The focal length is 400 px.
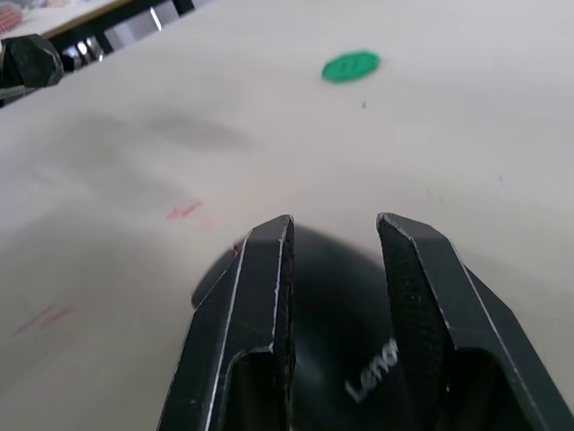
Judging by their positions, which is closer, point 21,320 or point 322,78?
point 21,320

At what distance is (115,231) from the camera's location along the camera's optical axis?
9.61 inches

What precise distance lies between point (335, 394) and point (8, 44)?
234 mm

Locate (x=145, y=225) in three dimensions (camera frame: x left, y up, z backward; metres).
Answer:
(0.084, -0.006, -0.238)

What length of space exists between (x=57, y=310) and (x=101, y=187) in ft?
0.347

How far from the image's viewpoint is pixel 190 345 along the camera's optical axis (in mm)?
61

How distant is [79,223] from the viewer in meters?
0.264

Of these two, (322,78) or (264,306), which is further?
(322,78)

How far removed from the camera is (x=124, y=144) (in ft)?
1.078

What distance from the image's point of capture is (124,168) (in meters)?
0.298

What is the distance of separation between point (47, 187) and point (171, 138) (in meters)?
0.108

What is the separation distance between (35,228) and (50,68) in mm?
122

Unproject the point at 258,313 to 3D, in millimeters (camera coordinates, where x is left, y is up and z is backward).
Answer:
(4, -15, -63)

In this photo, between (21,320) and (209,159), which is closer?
(21,320)

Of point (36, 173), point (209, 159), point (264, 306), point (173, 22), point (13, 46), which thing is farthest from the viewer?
point (173, 22)

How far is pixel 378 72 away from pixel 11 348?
272mm

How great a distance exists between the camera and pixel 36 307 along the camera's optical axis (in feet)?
0.715

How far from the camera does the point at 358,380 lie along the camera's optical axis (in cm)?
9.9

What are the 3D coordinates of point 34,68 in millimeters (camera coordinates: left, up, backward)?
(135, 78, -210)

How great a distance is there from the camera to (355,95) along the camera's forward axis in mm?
263

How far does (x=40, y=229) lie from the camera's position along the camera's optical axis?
0.275 meters

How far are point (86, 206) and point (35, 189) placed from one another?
0.273 ft

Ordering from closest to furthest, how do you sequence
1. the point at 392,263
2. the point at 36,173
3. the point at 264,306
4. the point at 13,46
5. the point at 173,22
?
the point at 264,306 → the point at 392,263 → the point at 13,46 → the point at 36,173 → the point at 173,22
